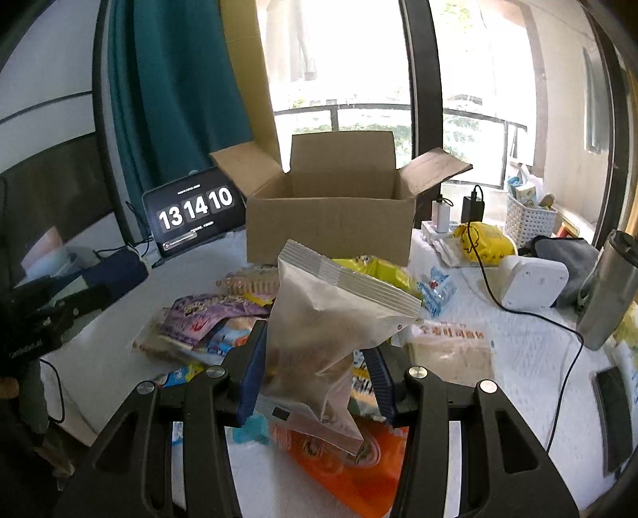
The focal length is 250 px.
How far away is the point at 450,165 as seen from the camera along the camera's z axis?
1.146 ft

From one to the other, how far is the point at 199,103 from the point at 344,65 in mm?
1621

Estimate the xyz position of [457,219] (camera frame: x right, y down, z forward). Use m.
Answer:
(0.332, -0.097, 0.501)

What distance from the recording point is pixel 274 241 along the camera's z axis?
388mm

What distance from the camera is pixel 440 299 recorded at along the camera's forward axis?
0.306 m

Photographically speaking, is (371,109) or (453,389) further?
(371,109)

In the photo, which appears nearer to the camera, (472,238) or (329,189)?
(472,238)

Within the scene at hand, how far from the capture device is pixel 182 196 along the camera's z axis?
0.529 meters

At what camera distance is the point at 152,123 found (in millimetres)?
478

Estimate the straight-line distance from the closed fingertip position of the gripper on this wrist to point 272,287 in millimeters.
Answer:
225

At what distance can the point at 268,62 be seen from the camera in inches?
43.19

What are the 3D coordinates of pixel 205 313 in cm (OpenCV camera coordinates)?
(-10.8, 5.2, 22.3)

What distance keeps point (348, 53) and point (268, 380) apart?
7.052ft

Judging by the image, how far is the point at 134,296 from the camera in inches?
15.30

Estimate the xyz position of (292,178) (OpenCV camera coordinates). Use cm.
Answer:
(-5.8, -20.6, 58.9)

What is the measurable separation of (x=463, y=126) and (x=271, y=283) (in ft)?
6.846

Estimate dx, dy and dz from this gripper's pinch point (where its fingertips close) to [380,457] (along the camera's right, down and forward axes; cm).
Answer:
(4.8, 11.3, 0.9)

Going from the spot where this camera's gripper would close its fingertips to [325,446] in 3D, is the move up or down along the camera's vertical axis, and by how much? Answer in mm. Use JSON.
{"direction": "down", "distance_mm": 113}

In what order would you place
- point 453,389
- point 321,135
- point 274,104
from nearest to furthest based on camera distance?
point 453,389
point 321,135
point 274,104

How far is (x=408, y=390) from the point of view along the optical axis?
71 millimetres

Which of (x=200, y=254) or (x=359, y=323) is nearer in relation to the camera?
(x=359, y=323)

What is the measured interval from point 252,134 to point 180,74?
26.8 centimetres

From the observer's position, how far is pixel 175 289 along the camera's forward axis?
407mm

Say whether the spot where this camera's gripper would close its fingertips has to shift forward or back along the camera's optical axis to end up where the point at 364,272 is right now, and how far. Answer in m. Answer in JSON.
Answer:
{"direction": "forward", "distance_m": 0.140}

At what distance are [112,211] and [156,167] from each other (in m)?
0.185

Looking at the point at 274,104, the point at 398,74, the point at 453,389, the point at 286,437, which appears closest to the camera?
the point at 453,389

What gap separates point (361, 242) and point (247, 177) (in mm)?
249
